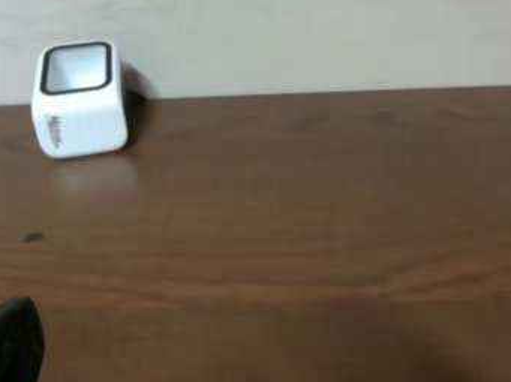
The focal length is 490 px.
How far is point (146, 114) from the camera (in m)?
0.58
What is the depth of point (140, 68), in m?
0.60
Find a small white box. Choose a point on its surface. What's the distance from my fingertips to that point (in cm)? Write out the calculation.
Where the fingertips would meet: at (276, 336), depth ≈ 9.5 cm
Small white box: at (77, 98), depth ≈ 46.8 cm
Forward = object depth − fingertip depth = 46.8 − 9.5 = 37.3 cm
Right of the fingertips ≈ -19.3 cm
Down from the fingertips ≈ -9.3 cm
Distance = √(forward² + right² + down²) = √(37.3² + (-19.3)² + (-9.3)²) = 43.0 cm
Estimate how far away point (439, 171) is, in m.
0.44
